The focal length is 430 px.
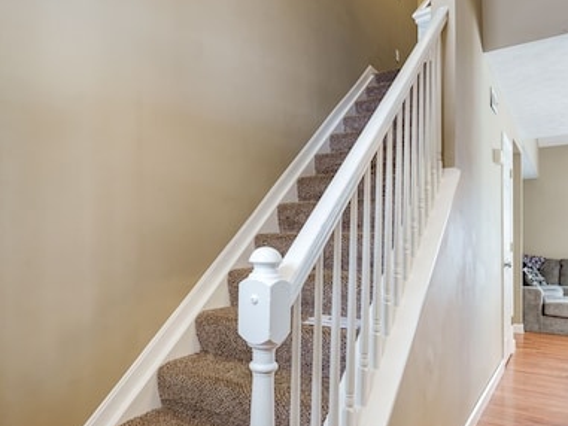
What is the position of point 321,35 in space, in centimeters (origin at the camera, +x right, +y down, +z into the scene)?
(26, -124, 310)

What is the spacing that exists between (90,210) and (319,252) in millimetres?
971

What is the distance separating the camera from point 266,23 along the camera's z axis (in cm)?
256

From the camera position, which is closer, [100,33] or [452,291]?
[100,33]

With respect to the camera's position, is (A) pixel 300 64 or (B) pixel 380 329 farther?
(A) pixel 300 64

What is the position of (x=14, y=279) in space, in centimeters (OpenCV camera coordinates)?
(-86, 21, 134)

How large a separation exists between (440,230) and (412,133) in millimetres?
417

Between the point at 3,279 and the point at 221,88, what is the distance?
1.33 m

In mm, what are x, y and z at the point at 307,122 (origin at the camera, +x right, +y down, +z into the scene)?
(151, -582, 2851)

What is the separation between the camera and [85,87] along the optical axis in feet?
5.20

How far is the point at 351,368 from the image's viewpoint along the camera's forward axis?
3.92ft

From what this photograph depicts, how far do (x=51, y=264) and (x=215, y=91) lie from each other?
1148 mm

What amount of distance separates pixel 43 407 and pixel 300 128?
204 centimetres

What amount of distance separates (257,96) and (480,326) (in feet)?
6.29

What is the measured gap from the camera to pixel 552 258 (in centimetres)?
747

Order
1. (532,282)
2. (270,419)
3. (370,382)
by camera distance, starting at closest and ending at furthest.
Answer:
(270,419) → (370,382) → (532,282)

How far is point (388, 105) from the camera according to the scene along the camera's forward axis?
58.8 inches

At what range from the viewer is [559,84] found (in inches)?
134

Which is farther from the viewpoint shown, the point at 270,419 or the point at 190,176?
the point at 190,176

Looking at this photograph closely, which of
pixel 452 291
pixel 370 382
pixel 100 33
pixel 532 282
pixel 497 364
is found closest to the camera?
pixel 370 382

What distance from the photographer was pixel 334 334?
1.11 metres

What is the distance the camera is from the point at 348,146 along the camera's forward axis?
2874 millimetres

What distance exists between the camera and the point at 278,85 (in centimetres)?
261
